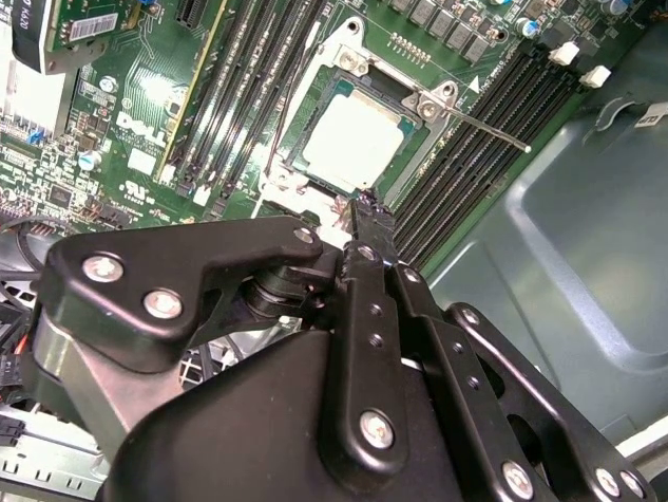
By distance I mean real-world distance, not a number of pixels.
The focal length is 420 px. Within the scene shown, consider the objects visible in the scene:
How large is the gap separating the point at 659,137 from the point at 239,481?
200 mm

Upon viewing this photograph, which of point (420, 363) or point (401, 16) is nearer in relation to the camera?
point (420, 363)

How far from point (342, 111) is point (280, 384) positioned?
6.46 inches

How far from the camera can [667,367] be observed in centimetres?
12.8

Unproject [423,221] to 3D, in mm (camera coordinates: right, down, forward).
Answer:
(53, -18, 249)

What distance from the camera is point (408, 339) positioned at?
4.17 inches

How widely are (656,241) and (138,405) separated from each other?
175 millimetres

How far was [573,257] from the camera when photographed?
182 millimetres

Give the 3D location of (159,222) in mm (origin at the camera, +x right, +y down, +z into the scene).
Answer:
(-105, -17, 252)

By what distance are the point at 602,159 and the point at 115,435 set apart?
21.6 centimetres

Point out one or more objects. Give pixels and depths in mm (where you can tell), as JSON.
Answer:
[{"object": "thin locking lever rod", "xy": [492, 130]}, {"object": "cpu", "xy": [356, 140], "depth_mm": 214}]

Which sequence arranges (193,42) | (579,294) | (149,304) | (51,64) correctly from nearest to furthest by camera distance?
1. (149,304)
2. (51,64)
3. (579,294)
4. (193,42)

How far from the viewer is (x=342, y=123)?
209 millimetres

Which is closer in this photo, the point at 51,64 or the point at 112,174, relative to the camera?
the point at 51,64

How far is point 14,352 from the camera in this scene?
21.3 centimetres

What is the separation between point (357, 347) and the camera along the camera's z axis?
0.079 m

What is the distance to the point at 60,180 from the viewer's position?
235 millimetres

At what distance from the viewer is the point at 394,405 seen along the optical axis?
2.76 inches
